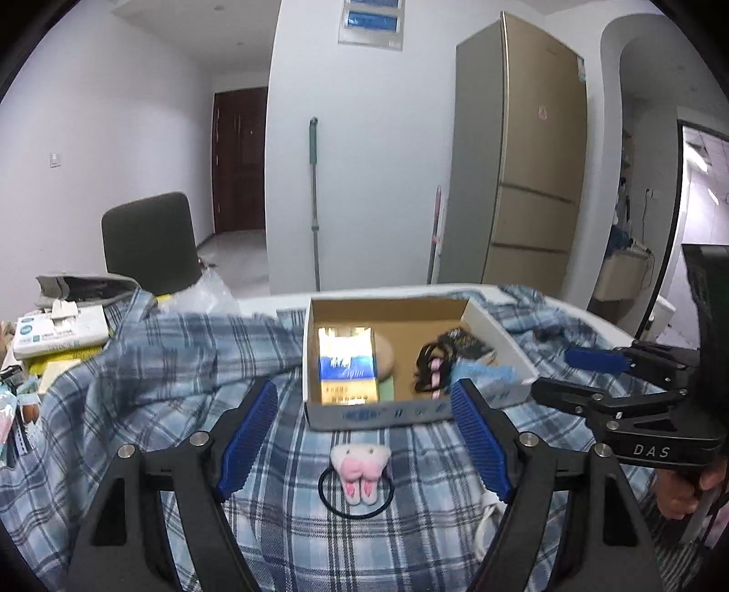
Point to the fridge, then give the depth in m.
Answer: [523, 159], 0.868 metres
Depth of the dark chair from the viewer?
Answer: 0.729 metres
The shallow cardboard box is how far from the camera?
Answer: 0.238 metres
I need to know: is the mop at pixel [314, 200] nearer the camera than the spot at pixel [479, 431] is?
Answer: no
